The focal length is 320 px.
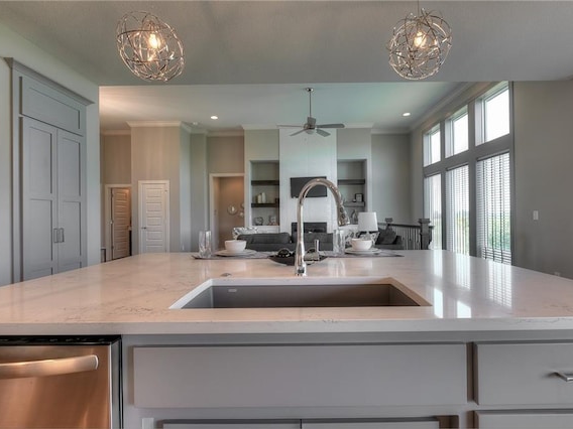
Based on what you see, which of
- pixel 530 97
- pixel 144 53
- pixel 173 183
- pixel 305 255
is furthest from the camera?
pixel 173 183

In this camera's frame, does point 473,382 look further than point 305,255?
No

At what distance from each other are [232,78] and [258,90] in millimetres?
1935

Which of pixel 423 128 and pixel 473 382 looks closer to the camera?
pixel 473 382

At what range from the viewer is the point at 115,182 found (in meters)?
8.36

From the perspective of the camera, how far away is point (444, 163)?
21.8ft

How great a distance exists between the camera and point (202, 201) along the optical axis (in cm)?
843

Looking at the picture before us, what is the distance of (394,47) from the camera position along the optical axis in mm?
2008

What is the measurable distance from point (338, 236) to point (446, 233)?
567 centimetres

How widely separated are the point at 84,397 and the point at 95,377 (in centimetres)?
5

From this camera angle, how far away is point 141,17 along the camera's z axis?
2599 millimetres

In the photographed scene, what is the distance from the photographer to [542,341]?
741mm

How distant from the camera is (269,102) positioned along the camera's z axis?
6300mm

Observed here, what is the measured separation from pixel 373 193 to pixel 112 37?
7.02 m

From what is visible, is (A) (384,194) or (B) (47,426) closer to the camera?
(B) (47,426)

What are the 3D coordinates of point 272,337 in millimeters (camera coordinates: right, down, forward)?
(-32, 298, 784)

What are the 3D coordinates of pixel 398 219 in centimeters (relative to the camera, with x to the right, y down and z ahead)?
(306, 12, 865)

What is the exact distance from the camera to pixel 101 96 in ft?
19.1

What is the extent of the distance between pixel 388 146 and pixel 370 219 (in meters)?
5.25

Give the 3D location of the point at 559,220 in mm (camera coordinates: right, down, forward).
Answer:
(3417, 69, 3915)

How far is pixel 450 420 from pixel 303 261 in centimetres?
75

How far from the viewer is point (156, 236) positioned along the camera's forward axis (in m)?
7.52

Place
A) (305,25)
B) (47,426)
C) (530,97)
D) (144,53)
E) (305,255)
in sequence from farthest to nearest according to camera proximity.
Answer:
1. (530,97)
2. (305,25)
3. (144,53)
4. (305,255)
5. (47,426)
